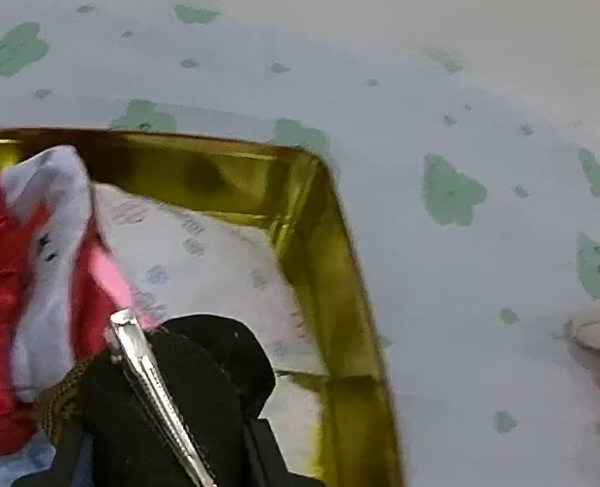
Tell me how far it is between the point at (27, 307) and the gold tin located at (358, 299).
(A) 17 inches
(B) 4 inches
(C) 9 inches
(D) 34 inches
(B)
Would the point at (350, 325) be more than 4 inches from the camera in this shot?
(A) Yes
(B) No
(A)
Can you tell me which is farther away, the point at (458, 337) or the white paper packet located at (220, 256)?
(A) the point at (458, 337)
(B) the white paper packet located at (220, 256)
(A)
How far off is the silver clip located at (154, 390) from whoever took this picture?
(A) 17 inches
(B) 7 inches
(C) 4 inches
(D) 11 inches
(C)
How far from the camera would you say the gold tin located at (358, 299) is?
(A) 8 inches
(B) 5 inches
(A)
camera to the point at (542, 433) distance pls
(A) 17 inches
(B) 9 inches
(B)
